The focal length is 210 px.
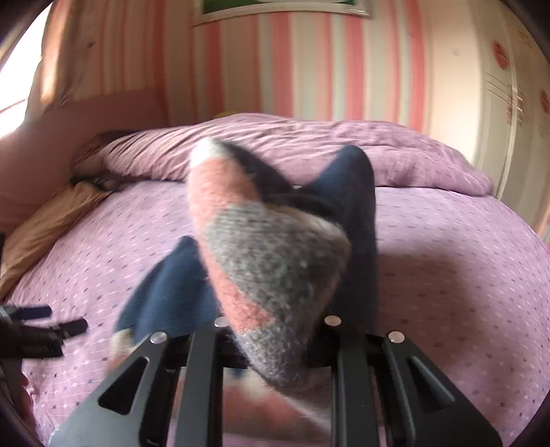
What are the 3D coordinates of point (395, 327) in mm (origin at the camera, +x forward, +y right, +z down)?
(244, 172, 145)

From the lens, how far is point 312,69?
3.878 ft

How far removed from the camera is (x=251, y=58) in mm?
1179

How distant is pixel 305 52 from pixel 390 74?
25.28 inches

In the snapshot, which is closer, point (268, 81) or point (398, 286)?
point (398, 286)

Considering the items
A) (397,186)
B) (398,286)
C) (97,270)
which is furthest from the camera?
(397,186)

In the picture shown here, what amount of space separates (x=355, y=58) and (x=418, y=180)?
1.120 meters

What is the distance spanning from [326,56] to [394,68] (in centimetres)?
51.9

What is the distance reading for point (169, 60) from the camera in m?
1.183

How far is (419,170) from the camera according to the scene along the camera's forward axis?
613 millimetres

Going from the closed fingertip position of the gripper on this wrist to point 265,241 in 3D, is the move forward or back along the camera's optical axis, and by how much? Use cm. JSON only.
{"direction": "back", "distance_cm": 5.8}

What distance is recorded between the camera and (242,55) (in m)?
1.169

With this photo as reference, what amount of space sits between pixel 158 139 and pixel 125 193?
0.824 ft

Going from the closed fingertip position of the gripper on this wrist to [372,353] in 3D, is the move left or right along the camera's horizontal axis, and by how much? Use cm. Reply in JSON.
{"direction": "right", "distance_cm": 3.7}

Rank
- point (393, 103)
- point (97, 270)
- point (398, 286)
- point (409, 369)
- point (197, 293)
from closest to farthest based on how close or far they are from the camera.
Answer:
point (409, 369), point (197, 293), point (398, 286), point (97, 270), point (393, 103)

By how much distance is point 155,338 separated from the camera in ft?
0.214

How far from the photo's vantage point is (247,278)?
2.75 inches

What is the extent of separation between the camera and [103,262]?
0.363 m

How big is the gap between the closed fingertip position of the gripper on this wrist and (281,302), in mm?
62

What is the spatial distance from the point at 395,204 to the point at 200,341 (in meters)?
0.608

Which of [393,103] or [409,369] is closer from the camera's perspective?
[409,369]

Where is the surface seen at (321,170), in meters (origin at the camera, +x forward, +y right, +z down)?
(0.618, 0.139, -0.169)

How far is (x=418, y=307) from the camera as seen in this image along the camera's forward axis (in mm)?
263

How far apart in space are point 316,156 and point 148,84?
1.731m

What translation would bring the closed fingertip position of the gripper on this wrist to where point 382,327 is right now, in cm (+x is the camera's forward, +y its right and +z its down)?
(11.8, 15.0, 10.7)

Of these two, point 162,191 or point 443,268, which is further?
point 162,191

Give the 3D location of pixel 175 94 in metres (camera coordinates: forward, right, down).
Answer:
(1.369, -0.827, -1.089)
